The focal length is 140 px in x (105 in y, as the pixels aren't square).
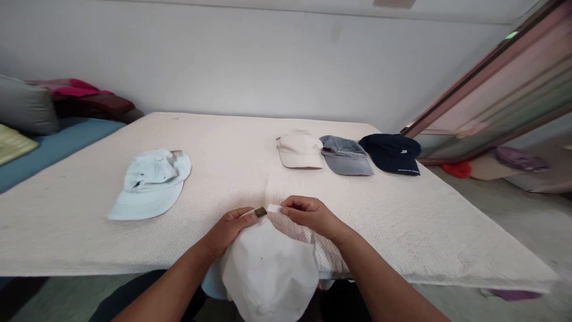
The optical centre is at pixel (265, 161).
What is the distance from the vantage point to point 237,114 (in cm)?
75.0

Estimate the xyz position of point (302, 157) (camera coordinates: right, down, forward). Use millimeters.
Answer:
(128, -20, 484)

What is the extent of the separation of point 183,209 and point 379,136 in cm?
76.2

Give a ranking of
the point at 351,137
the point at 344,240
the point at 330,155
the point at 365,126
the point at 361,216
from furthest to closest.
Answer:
the point at 365,126 > the point at 351,137 > the point at 330,155 > the point at 361,216 > the point at 344,240

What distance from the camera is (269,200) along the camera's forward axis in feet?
1.286

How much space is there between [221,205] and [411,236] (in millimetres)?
478

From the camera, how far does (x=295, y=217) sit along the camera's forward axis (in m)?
0.241

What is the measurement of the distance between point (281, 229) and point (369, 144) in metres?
0.559

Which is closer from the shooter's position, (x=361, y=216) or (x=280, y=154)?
(x=361, y=216)

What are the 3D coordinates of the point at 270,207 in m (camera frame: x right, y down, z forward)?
(0.010, 0.111, 0.260)

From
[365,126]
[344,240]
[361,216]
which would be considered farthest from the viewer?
[365,126]

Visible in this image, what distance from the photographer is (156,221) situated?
33.6 centimetres

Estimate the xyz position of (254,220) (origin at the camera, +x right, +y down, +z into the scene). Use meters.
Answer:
(-0.019, 0.140, 0.250)

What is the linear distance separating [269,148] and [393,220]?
46.9 centimetres

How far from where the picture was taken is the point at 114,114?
2.262 feet

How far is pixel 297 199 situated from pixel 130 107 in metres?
0.952

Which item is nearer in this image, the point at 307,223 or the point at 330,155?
the point at 307,223

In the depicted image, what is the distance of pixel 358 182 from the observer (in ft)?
1.509

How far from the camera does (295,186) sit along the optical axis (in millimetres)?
432

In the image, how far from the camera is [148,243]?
0.298 metres

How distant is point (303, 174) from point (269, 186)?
5.20 inches

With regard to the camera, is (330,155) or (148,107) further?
(148,107)

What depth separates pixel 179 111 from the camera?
0.779 m
